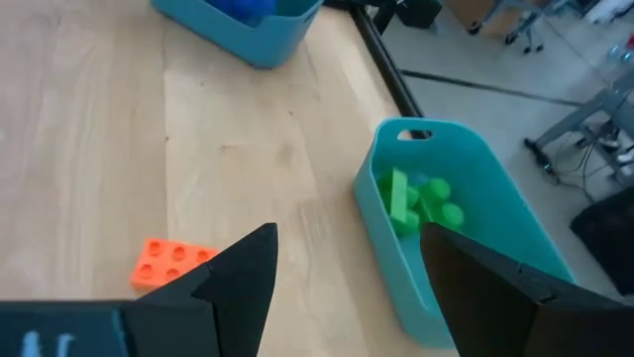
[request] quick one: does the orange block at (170, 257) move right or left to get to the teal bin at (452, 155)?
[reply] right
[request] Should the gripper be moved down or up in the picture so that it moves away from the orange block at (170, 257)?
[reply] up
[request] To head to the orange block at (170, 257), should the teal bin at (452, 155) move down or up in the image?
[reply] down
[request] To get the orange block at (170, 257) over to the teal bin at (452, 155), would it have to move closer to the camera or farther from the camera?
[reply] farther
